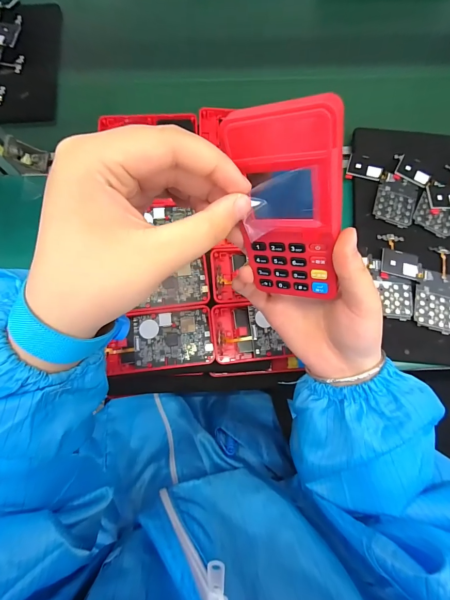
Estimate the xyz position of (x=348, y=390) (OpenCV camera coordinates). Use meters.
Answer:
(0.096, 0.070, 0.228)

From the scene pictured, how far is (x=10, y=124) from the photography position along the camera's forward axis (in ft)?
1.48

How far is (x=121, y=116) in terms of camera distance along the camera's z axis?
1.235ft

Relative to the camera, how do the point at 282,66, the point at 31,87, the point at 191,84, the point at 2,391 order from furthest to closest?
1. the point at 282,66
2. the point at 191,84
3. the point at 31,87
4. the point at 2,391

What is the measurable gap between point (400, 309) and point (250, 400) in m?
0.24

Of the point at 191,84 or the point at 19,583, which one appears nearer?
the point at 19,583

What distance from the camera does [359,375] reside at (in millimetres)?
223

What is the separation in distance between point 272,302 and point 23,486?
0.22 metres

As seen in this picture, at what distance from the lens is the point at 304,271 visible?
0.638 ft

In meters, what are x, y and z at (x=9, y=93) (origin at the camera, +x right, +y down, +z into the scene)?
(-0.351, -0.337, 0.478)

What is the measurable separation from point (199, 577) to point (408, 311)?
35.4cm

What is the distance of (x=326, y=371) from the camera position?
232 mm

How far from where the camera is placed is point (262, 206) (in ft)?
0.55

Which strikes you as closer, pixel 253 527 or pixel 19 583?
pixel 19 583

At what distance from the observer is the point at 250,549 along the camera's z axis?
228mm

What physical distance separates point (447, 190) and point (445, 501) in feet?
1.28

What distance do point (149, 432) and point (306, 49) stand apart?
838 mm

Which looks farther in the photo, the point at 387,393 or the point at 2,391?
the point at 387,393

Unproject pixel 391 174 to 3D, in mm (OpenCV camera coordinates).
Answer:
(242, -181, 424)

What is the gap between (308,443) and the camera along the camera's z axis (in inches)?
9.55

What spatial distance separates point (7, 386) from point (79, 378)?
37mm

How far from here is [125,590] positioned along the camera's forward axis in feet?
0.66

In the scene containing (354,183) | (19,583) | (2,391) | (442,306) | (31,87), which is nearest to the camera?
(2,391)
